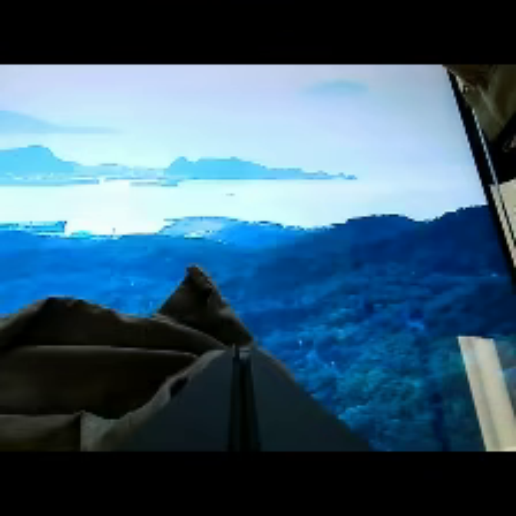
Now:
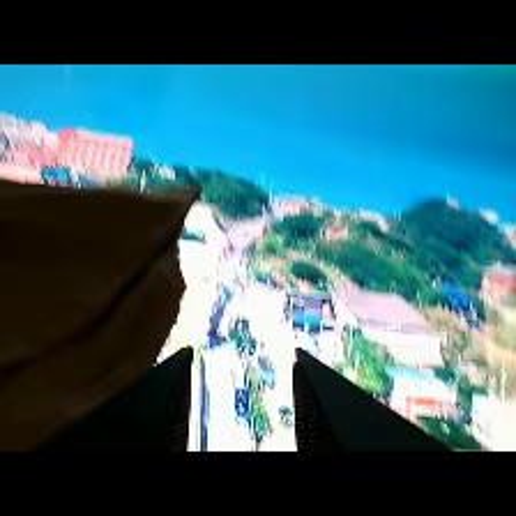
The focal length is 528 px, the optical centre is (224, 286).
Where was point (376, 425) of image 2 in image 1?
on the gripper
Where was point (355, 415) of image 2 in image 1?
on the gripper
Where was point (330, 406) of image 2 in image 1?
on the gripper
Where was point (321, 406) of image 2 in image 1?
on the gripper
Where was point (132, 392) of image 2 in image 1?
on the gripper
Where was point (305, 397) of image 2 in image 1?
on the gripper
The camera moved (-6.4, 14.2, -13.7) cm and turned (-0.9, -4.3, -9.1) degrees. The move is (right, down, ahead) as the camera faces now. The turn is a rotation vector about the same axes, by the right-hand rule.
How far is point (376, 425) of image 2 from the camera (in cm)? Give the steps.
In image 1: it moves with the camera, so can't triangulate
Depth: about 14.2 cm
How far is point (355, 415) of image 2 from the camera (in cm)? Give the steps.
In image 1: it moves with the camera, so can't triangulate
Depth: about 14.7 cm
